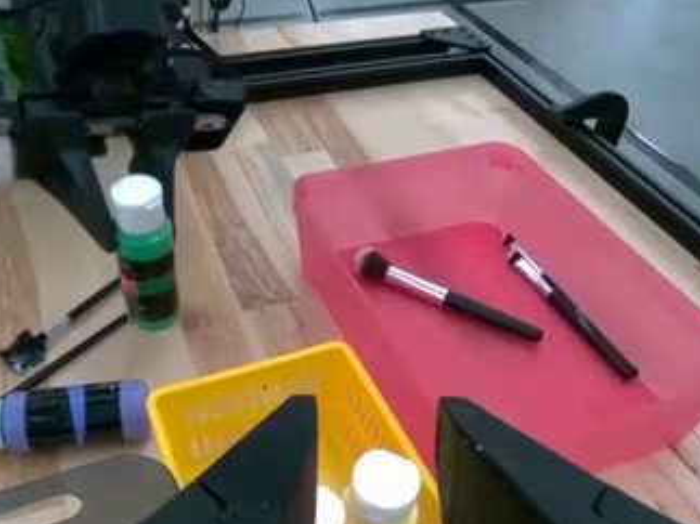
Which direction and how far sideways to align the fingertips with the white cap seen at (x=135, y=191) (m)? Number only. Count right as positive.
-0.108
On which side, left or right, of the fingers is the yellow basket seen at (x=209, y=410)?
left
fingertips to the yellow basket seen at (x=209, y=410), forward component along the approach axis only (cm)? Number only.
23.5
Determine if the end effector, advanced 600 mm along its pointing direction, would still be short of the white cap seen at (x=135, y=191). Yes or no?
No.
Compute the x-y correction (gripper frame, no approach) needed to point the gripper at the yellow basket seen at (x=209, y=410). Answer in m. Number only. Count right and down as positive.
(-0.067, 0.130)
